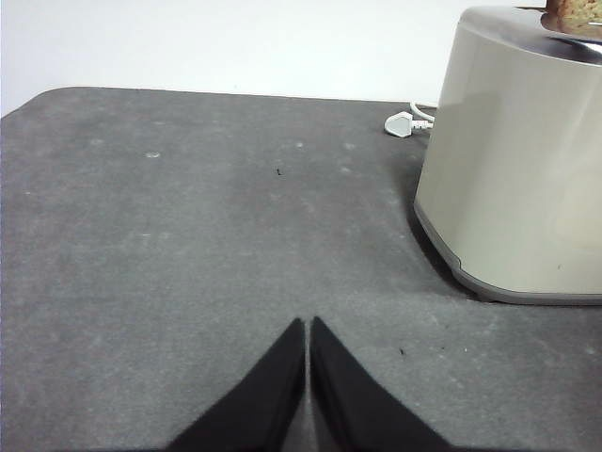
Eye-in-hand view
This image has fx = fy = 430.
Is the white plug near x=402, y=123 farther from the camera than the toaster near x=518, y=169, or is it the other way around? the white plug
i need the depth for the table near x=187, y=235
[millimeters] ~366 millimeters
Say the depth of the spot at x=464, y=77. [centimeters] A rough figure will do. ~30 centimeters
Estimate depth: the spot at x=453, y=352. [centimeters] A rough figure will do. ~28 centimeters
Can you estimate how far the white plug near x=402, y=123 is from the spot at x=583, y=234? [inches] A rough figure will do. ~14 inches
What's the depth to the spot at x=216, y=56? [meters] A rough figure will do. ~0.68 meters
